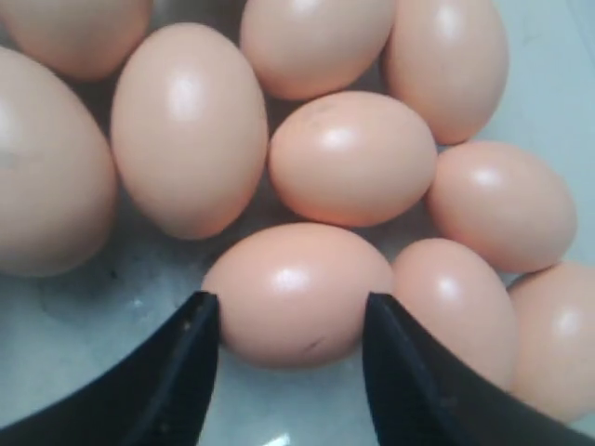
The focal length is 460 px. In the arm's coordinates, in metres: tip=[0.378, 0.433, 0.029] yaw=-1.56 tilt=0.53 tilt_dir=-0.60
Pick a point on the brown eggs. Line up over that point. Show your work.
Brown eggs: pixel (297, 292)
Going straight down, the gripper lands at: (294, 325)
Error right in the image ≈ -0.002 m
Error up in the image ≈ 0.009 m
Image right, in the arm's axes = (cos(yaw), sin(yaw)) = (cos(-1.56), sin(-1.56)) = (0.011, -1.000)
Image up, in the arm's axes = (-sin(yaw), cos(yaw)) = (1.000, 0.011)
Move = error right × image right + error up × image up = -0.002 × (0.011, -1.000) + 0.009 × (1.000, 0.011) = (0.009, 0.002) m
New position = tip + move = (0.378, 0.433) + (0.009, 0.002) = (0.387, 0.435) m
Length of the move = √(0.009² + 0.002²) = 0.009 m
Already lined up (within 0.02 m)? 0.009 < 0.02, so yes
